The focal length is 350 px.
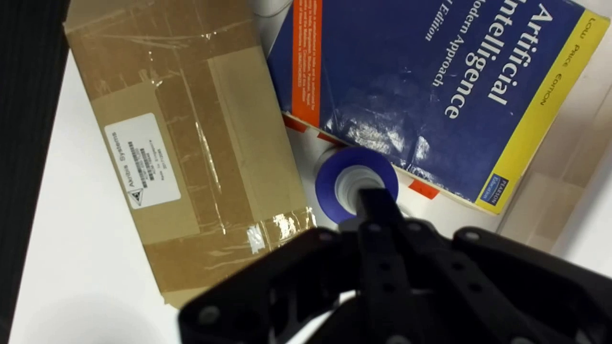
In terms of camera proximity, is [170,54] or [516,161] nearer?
[170,54]

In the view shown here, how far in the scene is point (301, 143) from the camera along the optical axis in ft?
1.08

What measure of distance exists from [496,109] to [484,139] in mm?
27

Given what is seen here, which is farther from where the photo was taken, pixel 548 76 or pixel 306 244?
pixel 548 76

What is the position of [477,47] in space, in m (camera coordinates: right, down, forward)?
(0.139, -0.105, 0.289)

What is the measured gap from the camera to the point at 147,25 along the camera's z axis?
0.28 m

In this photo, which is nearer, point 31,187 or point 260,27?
point 260,27

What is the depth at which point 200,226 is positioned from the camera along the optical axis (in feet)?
0.99

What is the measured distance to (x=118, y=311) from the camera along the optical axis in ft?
1.22

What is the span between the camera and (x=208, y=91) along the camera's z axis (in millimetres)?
283

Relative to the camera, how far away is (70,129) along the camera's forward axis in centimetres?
34.3

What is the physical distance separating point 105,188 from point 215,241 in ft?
0.45

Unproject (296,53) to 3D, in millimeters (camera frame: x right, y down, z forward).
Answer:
(-10, -99, 288)

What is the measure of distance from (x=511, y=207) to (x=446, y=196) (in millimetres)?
70

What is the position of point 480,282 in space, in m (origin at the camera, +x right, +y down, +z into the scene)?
(0.044, 0.028, 0.091)

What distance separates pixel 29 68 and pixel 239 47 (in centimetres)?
120.1

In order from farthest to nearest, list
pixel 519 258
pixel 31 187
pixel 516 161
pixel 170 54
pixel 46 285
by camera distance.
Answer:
pixel 31 187, pixel 46 285, pixel 516 161, pixel 170 54, pixel 519 258

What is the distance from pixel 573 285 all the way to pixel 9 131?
1.50m

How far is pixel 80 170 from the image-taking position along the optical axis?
0.35 metres

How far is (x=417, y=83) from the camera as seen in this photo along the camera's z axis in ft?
0.97

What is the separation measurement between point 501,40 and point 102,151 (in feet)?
1.23

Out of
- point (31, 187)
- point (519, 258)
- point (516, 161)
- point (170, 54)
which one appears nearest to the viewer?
point (519, 258)

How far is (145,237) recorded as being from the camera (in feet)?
1.02
